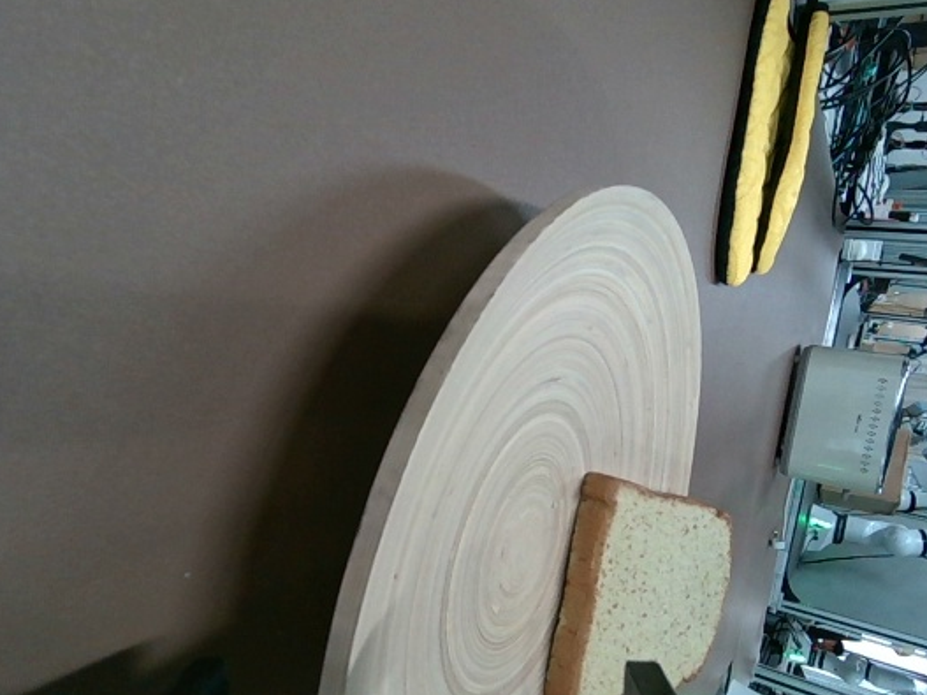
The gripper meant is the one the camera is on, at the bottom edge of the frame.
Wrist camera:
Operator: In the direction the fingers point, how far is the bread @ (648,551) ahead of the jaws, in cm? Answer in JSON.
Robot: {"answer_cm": 18}
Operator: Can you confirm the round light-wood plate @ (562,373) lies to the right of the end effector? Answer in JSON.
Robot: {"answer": true}
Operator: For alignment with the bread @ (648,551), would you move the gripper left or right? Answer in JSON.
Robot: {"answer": "right"}
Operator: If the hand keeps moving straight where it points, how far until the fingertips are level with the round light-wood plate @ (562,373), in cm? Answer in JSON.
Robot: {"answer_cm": 12}
